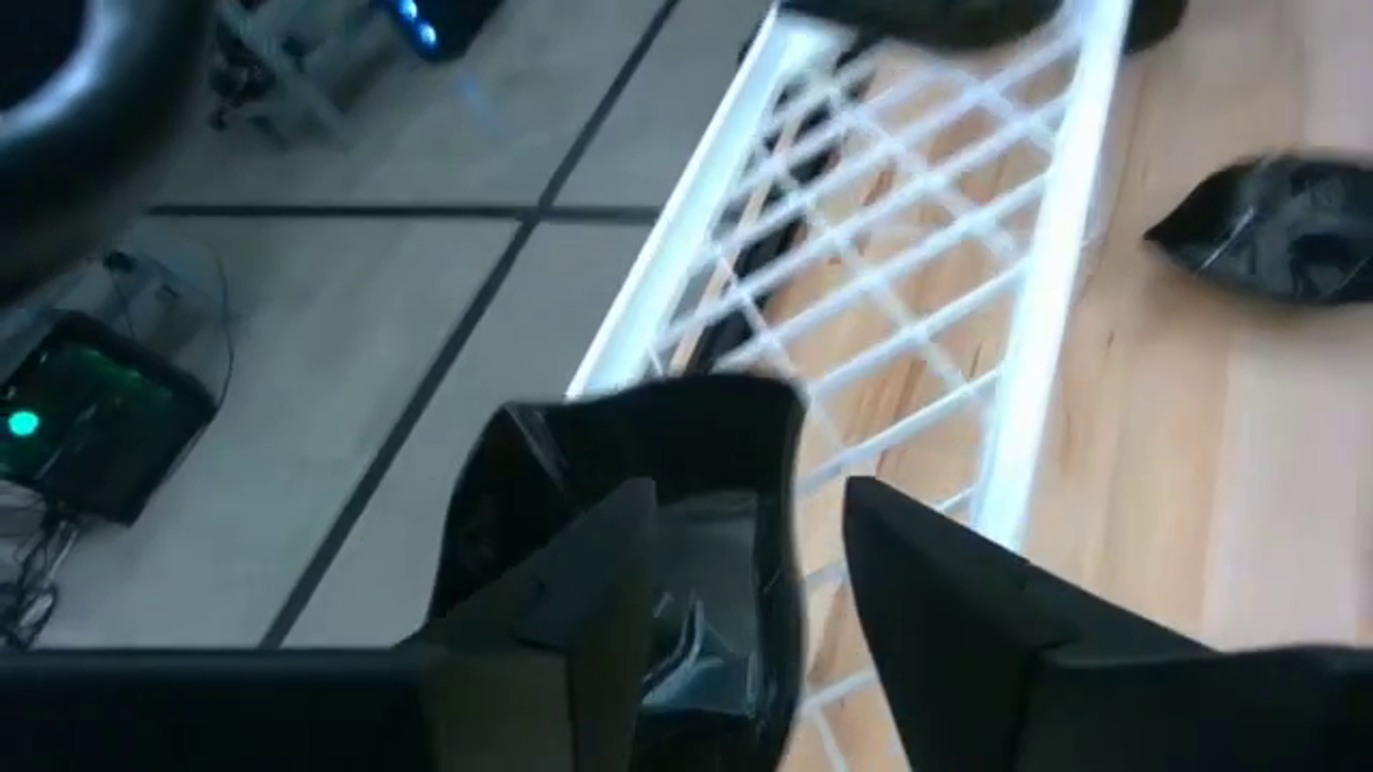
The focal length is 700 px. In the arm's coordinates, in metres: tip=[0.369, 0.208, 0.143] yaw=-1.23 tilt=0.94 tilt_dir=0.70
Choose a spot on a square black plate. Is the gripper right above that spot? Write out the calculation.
Square black plate: at (668, 438)
Spot straight below the gripper: (953, 673)
Offset right in the image ≈ -0.035 m
Offset up in the image ≈ 0.036 m
Image right, in the arm's axes = (cos(yaw), sin(yaw)) = (cos(-1.23), sin(-1.23)) = (0.334, -0.942)
Image up, in the arm's axes = (-sin(yaw), cos(yaw)) = (0.942, 0.334)
Move = offset right × image right + offset up × image up = -0.035 × (0.334, -0.942) + 0.036 × (0.942, 0.334) = (0.022, 0.045) m
New position = tip + move = (0.369, 0.208) + (0.022, 0.045) = (0.391, 0.253) m
Length of the move = √(0.022² + 0.045²) = 0.050 m
Lined up (within 0.02 m)? 0.050 ≥ 0.02, so no
